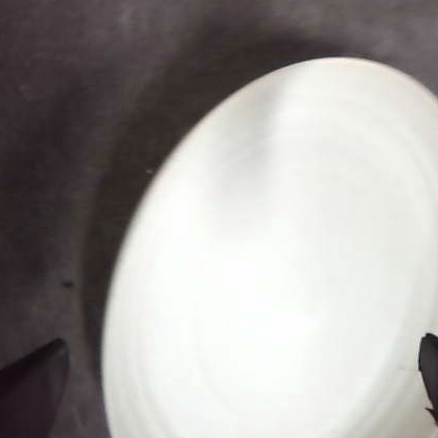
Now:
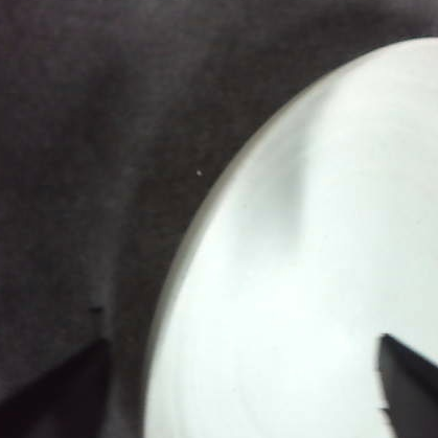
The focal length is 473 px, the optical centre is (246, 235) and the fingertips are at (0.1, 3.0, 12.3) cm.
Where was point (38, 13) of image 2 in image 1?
[13, 50]
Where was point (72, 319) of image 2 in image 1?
[47, 292]
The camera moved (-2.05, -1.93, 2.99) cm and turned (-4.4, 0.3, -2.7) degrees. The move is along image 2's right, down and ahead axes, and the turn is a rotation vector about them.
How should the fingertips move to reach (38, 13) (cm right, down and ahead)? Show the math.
Match in image 1: (13, 50)
Lens distortion: small
Corrected for the turn = (13, 50) rotated by (4.4, -0.3, 2.7) degrees = (12, -5)
Disparity in x = 12 - 38 = -26 px
Pixels from centre = 12 - 246 = -234 px
Depth = (focal length × move right - pixels from centre × move ahead) / disparity = (473 × (-2.05) - (-234) × 2.99) / (-26) = (-969.65 - (-699.66)) / (-26) = -269.99 / (-26) = 10.4 cm
Right of the camera = (x - centre x) × depth / focal length = (38 - 246) × 10.4 / 473 = -4.6 cm
Down from the camera = (y - centre y) × depth / focal length = (13 - 235) × 10.4 / 473 = -4.9 cm
From the fingertips = (right, down, depth) - fingertips = (-4.6, -4.9, 10.4) - (0.1, 3.0, 12.3) = (-4.7, -7.9, -1.9) cm
Would the fingertips close on that exact spot? no
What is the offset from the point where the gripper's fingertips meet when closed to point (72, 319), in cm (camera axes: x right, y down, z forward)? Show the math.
Match in image 1: (47, 292)
Lens distortion: small
Corrected for the turn = (47, 292) rotated by (4.4, -0.3, 2.7) degrees = (44, 246)
Disparity in y = 246 - 319 = -73 px
Pixels from centre = 246 - 235 = 11 px
Depth = (focal length × move down - pixels from centre × move ahead) / disparity = (473 × (-1.93) - 11 × 2.99) / (-73) = (-912.89 - 32.89) / (-73) = -945.78 / (-73) = 13.0 cm
Right of the camera = (x - centre x) × depth / focal length = (72 - 246) × 13.0 / 473 = -4.8 cm
Down from the camera = (y - centre y) × depth / focal length = (319 - 235) × 13.0 / 473 = 2.3 cm
From the fingertips = (right, down, depth) - fingertips = (-4.8, 2.3, 13.0) - (0.1, 3.0, 12.3) = (-4.9, -0.7, 0.7) cm
Would the fingertips close on that exact spot? maybe
